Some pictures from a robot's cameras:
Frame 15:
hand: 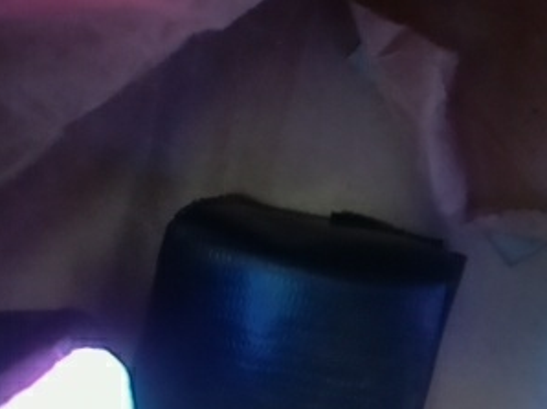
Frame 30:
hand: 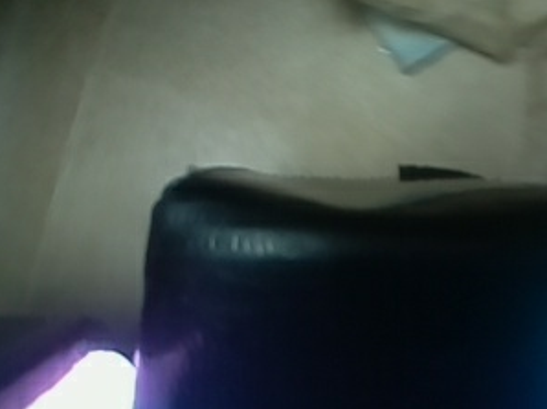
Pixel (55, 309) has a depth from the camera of 9 centimetres.
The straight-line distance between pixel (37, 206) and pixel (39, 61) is 2 centimetres.
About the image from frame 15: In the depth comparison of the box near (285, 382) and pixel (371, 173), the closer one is the box near (285, 382).
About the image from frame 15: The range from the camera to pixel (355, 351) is 8 centimetres.
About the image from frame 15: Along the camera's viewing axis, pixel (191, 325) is 9 centimetres out.
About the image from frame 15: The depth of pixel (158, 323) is 9 centimetres.
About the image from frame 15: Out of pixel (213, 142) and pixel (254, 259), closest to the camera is pixel (254, 259).
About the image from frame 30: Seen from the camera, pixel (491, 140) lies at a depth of 8 centimetres.
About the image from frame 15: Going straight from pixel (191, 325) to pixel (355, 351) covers 2 centimetres.
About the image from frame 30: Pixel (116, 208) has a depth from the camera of 9 centimetres.
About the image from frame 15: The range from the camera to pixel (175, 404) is 9 centimetres.
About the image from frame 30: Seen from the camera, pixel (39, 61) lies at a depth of 9 centimetres.
